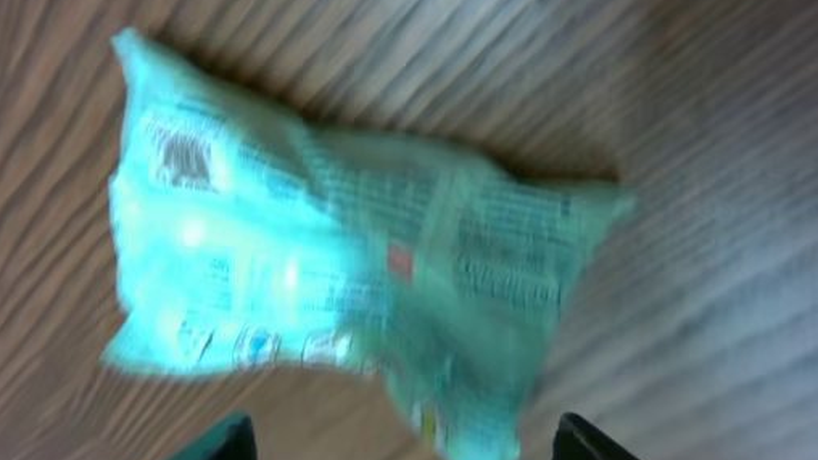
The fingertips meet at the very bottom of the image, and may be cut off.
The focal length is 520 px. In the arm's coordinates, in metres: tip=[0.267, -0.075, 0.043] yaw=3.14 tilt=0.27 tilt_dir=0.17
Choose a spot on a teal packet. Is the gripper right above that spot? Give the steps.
Teal packet: at (342, 269)
Going straight down, the gripper lands at: (444, 319)
Offset right in the image: about -0.024 m
Offset up in the image: about 0.015 m
Image right, in the arm's axes = (cos(yaw), sin(yaw)) = (cos(3.14), sin(3.14)) = (-1.000, 0.002)
Image up, in the arm's axes = (-sin(yaw), cos(yaw)) = (-0.002, -1.000)
Move = offset right * image right + offset up * image up = -0.024 * (-1.000, 0.002) + 0.015 * (-0.002, -1.000) = (0.024, -0.015) m
Target = tip + move = (0.267, -0.075) + (0.024, -0.015) = (0.291, -0.090) m
Distance to move = sqrt(0.024^2 + (-0.015)^2) = 0.028 m
Lined up (within 0.02 m)? 0.028 >= 0.02, so no
